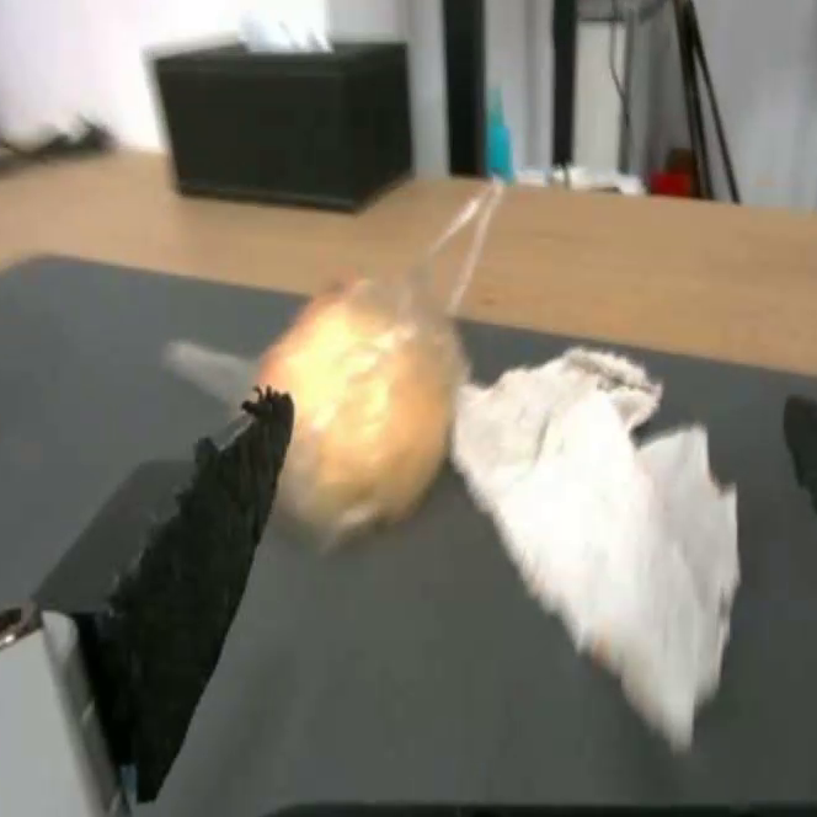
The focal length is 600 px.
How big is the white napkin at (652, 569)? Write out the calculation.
Actual size: about 14.5 cm
Edges: (532, 370), (718, 677)
Size in pixels = sqrt((718 - 532)^2 + (677 - 370)^2) = 359 px
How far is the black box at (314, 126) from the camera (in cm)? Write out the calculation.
Actual size: about 21.7 cm
Edges: (167, 128), (409, 125)
Size in pixels = sqrt((409 - 167)^2 + (128 - 125)^2) = 242 px
Depth = focal length * actual size / size in pixels = 600 * 21.7 / 242 = 53.8 cm
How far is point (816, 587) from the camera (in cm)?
21.2
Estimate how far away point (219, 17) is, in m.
0.623
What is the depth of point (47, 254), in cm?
46.3
